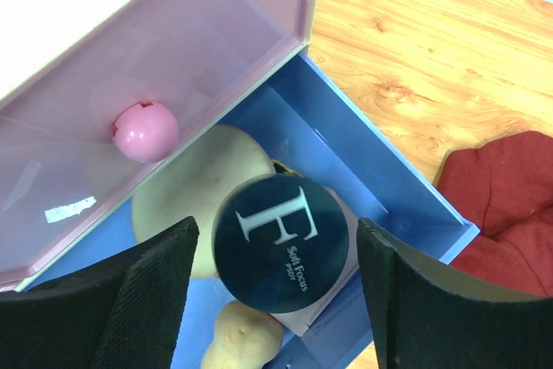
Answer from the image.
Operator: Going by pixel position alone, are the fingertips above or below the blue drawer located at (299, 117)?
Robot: below
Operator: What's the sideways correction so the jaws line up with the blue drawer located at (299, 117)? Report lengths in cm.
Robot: right by 1.1
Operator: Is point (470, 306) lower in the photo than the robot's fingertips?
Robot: yes
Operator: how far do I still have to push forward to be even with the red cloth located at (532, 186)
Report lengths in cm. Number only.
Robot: 10.8
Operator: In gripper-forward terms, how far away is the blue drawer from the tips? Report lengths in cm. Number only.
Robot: 9.4
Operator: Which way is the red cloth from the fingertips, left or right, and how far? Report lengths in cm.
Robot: right by 22.4
